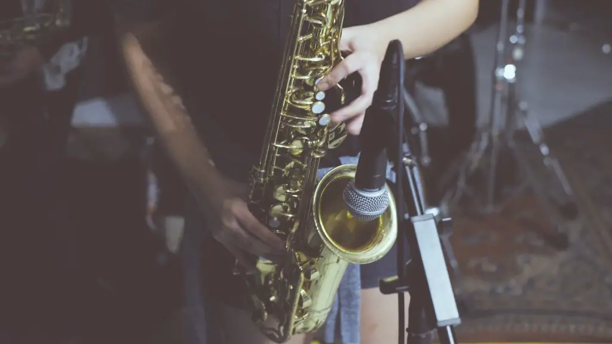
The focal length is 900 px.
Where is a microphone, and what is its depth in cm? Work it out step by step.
Location: (376, 142)
Edge pixels: (361, 220), (395, 40)
Size in pixels = √((395 - 361)² + (220 - 40)²) = 183 px
Actual size ≈ 18.2 cm
Distance from the camera = focal length · actual size / size in pixels = 900 · 18.2 / 183 = 89.5 cm
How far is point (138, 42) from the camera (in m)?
1.10
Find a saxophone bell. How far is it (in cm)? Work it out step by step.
Location: (348, 225)
Edge pixels: (320, 181), (380, 258)
Size in pixels = √((380 - 320)² + (258 - 181)²) = 98 px
Actual size ≈ 11.8 cm
Distance from the camera = focal length · actual size / size in pixels = 900 · 11.8 / 98 = 108.4 cm
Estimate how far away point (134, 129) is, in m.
1.36
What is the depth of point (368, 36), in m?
1.04
